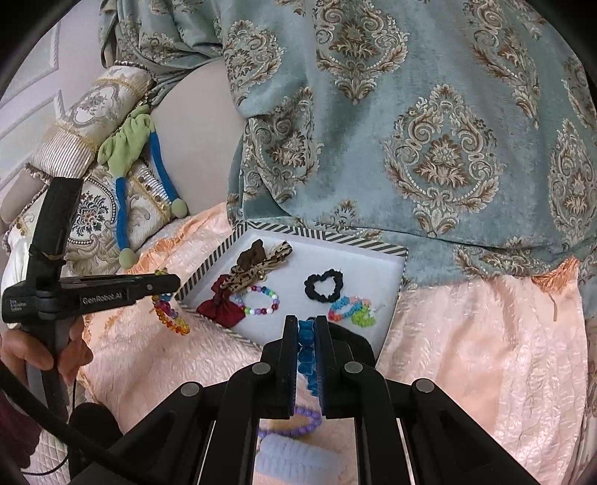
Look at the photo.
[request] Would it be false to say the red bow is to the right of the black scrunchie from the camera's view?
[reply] yes
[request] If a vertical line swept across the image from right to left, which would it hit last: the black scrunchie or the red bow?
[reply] the red bow
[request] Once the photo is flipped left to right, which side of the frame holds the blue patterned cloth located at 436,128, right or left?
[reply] left
